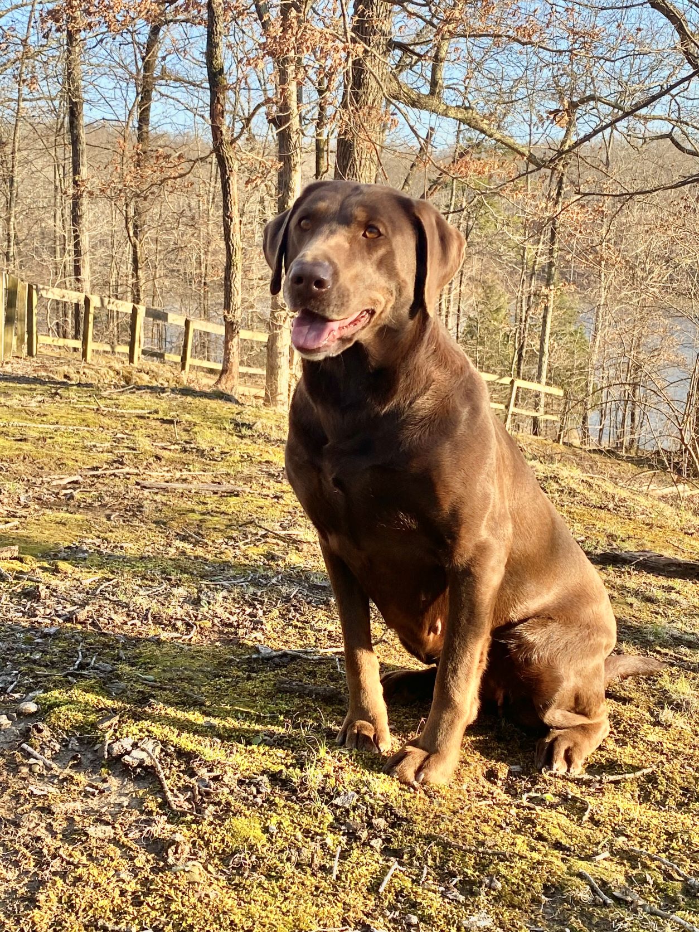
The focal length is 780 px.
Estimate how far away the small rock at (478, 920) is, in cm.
193.4
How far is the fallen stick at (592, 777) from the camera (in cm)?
275.6
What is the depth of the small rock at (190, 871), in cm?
195.0
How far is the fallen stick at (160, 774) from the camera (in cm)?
230.3
